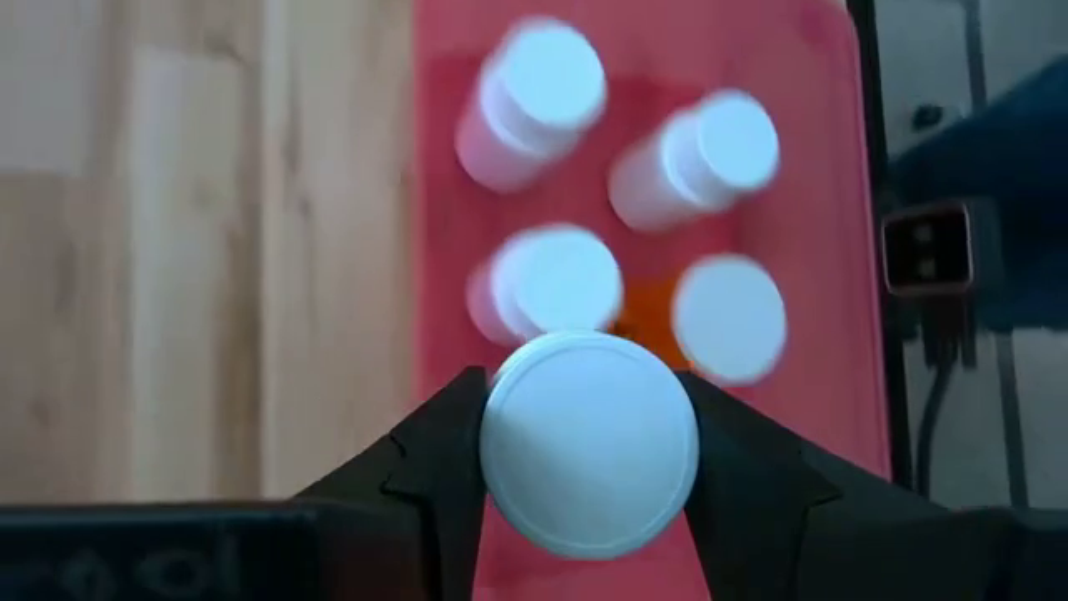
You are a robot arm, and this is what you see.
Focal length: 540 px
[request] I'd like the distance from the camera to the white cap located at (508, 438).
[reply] approx. 8.5 centimetres
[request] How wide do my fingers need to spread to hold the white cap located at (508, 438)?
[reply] approx. 3.4 centimetres
